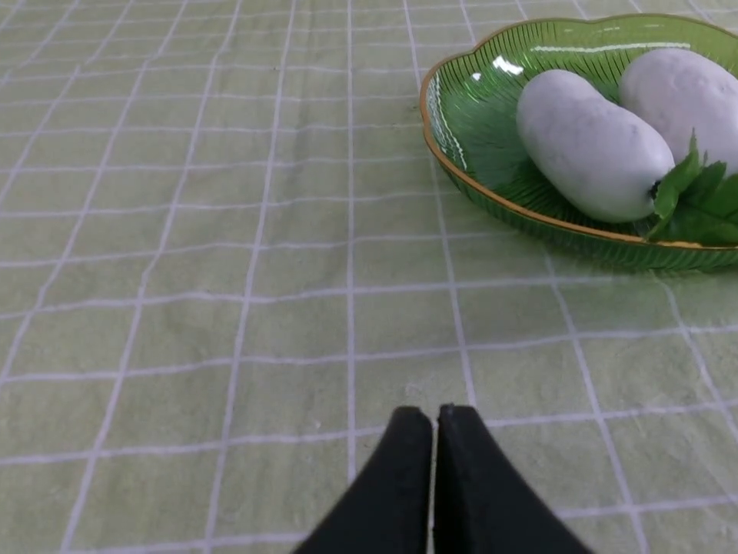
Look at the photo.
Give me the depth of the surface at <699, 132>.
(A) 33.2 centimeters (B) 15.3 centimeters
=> A
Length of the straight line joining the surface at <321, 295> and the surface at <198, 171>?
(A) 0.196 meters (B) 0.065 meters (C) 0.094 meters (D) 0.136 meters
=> D
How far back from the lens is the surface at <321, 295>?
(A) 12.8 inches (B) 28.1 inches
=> A
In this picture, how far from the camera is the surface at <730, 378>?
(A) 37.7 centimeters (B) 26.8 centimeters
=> B
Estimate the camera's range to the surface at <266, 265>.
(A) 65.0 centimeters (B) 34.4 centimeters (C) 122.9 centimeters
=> B
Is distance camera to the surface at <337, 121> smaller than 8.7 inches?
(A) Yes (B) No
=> B
